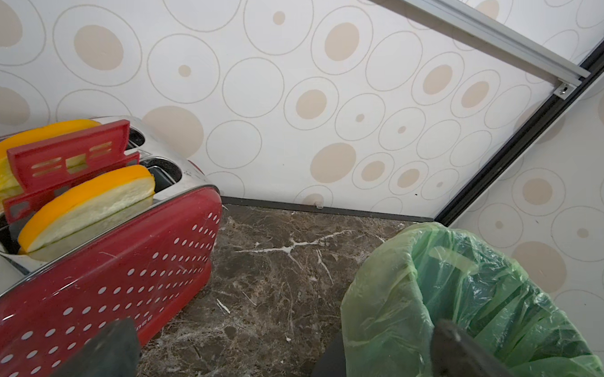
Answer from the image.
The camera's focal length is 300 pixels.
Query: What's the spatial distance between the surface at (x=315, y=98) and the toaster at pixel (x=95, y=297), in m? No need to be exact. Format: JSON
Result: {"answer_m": 0.43}
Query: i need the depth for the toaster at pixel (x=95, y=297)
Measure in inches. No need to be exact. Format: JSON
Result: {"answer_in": 9}
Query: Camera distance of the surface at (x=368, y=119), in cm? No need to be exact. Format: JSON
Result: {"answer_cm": 61}
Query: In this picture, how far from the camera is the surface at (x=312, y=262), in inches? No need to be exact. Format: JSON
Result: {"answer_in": 22}
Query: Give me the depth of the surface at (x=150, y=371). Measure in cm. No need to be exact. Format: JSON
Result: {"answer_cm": 35}
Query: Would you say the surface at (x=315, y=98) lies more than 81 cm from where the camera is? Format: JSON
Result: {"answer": false}
